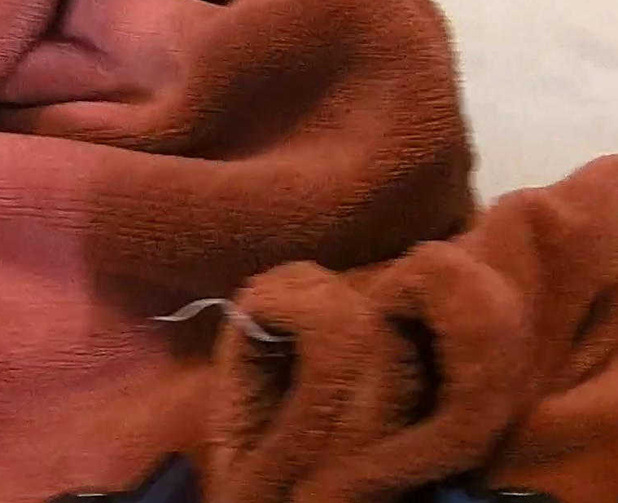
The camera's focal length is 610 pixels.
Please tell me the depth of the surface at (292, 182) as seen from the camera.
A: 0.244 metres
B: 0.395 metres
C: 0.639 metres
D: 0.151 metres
D
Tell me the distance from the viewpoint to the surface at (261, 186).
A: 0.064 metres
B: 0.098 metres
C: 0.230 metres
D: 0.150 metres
D
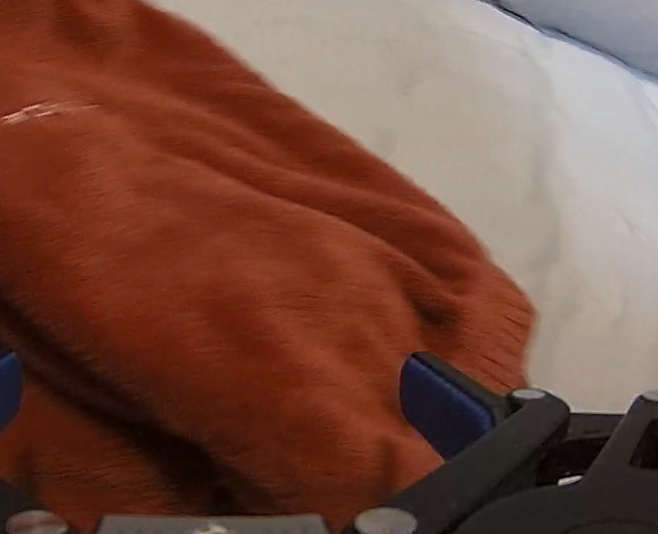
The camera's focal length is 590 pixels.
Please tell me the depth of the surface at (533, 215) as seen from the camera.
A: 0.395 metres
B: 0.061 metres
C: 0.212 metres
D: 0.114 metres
A
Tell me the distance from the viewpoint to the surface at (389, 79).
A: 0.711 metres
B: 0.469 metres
B
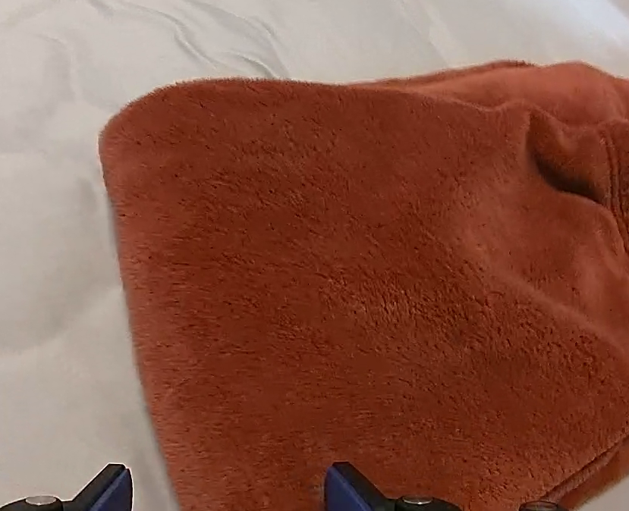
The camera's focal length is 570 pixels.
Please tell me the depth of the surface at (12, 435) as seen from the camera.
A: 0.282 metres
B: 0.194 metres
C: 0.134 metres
B
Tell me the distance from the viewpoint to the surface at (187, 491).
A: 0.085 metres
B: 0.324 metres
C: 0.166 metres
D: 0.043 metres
C
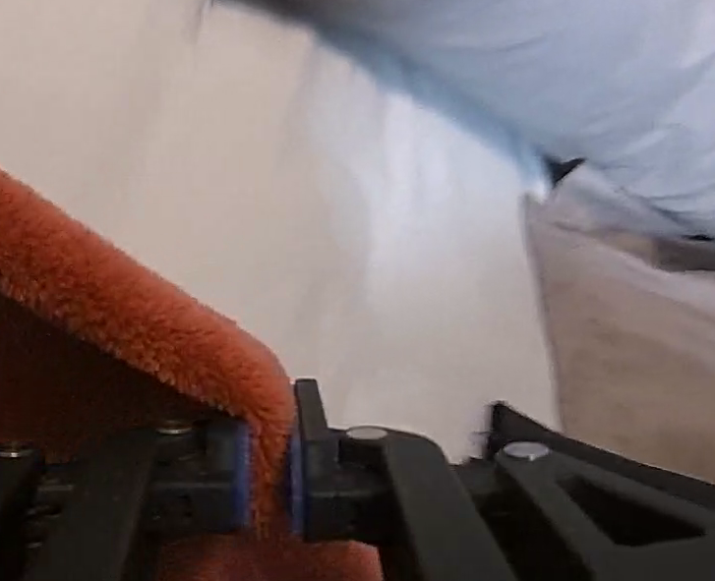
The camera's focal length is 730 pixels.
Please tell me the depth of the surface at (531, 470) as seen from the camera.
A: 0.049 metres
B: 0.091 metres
B
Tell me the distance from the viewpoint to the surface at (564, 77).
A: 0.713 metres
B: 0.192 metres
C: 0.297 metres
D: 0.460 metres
D
